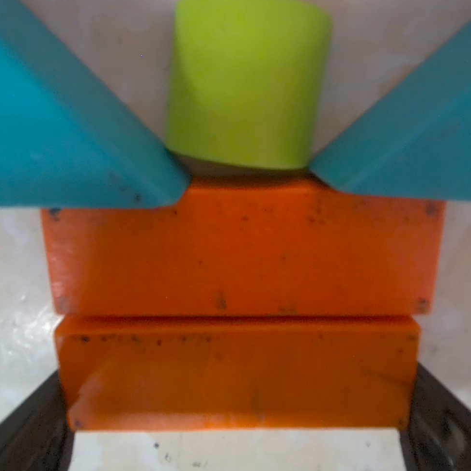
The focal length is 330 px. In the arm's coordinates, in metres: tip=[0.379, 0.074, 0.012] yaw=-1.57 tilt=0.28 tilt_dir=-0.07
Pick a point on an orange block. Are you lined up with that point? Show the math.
Orange block: at (243, 254)
Spot straight below the gripper: (225, 386)
Gap right in the picture ≈ 0.003 m
Gap up in the picture ≈ 0.042 m
Picture right, in the arm's axes = (cos(yaw), sin(yaw)) = (cos(-1.57), sin(-1.57)) = (0.001, -1.000)
Picture up, in the arm's axes = (-sin(yaw), cos(yaw)) = (1.000, 0.001)
Move = gap right × picture right + gap up × picture up = 0.003 × (0.001, -1.000) + 0.042 × (1.000, 0.001) = (0.042, -0.003) m
Target = tip + move = (0.379, 0.074) + (0.042, -0.003) = (0.421, 0.071) m
Length of the move = √(0.042² + (-0.003)²) = 0.042 m
Lined up (within 0.02 m)? 0.042 ≥ 0.02, so no
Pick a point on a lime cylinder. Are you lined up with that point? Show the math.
Lime cylinder: at (246, 78)
Spot straight below the gripper: (225, 386)
Gap right in the picture ≈ 0.003 m
Gap up in the picture ≈ 0.077 m
Picture right, in the arm's axes = (cos(yaw), sin(yaw)) = (cos(-1.57), sin(-1.57)) = (0.001, -1.000)
Picture up, in the arm's axes = (-sin(yaw), cos(yaw)) = (1.000, 0.001)
Move = gap right × picture right + gap up × picture up = 0.003 × (0.001, -1.000) + 0.077 × (1.000, 0.001) = (0.077, -0.003) m
Target = tip + move = (0.379, 0.074) + (0.077, -0.003) = (0.456, 0.071) m
Length of the move = √(0.077² + (-0.003)²) = 0.077 m
Lined up (within 0.02 m)? 0.077 ≥ 0.02, so no
